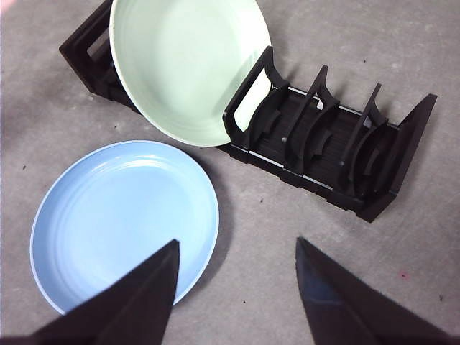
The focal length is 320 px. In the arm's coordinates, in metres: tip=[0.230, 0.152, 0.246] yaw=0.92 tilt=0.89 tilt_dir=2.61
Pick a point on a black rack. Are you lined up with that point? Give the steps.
Black rack: at (336, 151)
Where the gripper would land, going straight down: (268, 313)
Error right in the picture: about 0.087 m
Error up in the picture: about 0.172 m
Picture right, in the arm's axes = (cos(yaw), sin(yaw)) = (cos(0.92), sin(0.92)) = (0.606, 0.796)
Picture up, in the arm's axes = (-sin(yaw), cos(yaw)) = (-0.796, 0.606)
Move = error right * picture right + error up * picture up = 0.087 * (0.606, 0.796) + 0.172 * (-0.796, 0.606) = (-0.084, 0.173) m
New position = tip + move = (0.230, 0.152) + (-0.084, 0.173) = (0.146, 0.325) m
Distance to move = sqrt((-0.084)^2 + 0.173^2) = 0.192 m
Lined up (within 0.02 m)? 0.192 >= 0.02, so no
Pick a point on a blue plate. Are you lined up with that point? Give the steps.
Blue plate: at (134, 195)
Where the gripper would land, going straight down: (268, 313)
Error right in the picture: about -0.147 m
Error up in the picture: about 0.124 m
Picture right, in the arm's axes = (cos(yaw), sin(yaw)) = (cos(0.92), sin(0.92)) = (0.606, 0.796)
Picture up, in the arm's axes = (-sin(yaw), cos(yaw)) = (-0.796, 0.606)
Move = error right * picture right + error up * picture up = -0.147 * (0.606, 0.796) + 0.124 * (-0.796, 0.606) = (-0.188, -0.042) m
New position = tip + move = (0.230, 0.152) + (-0.188, -0.042) = (0.042, 0.110) m
Distance to move = sqrt((-0.188)^2 + (-0.042)^2) = 0.193 m
Lined up (within 0.02 m)? 0.193 >= 0.02, so no
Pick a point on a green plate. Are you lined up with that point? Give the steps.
Green plate: at (184, 54)
Where the gripper would land, going straight down: (268, 313)
Error right in the picture: about -0.075 m
Error up in the picture: about 0.254 m
Picture right, in the arm's axes = (cos(yaw), sin(yaw)) = (cos(0.92), sin(0.92)) = (0.606, 0.796)
Picture up, in the arm's axes = (-sin(yaw), cos(yaw)) = (-0.796, 0.606)
Move = error right * picture right + error up * picture up = -0.075 * (0.606, 0.796) + 0.254 * (-0.796, 0.606) = (-0.248, 0.094) m
New position = tip + move = (0.230, 0.152) + (-0.248, 0.094) = (-0.018, 0.246) m
Distance to move = sqrt((-0.248)^2 + 0.094^2) = 0.265 m
Lined up (within 0.02 m)? 0.265 >= 0.02, so no
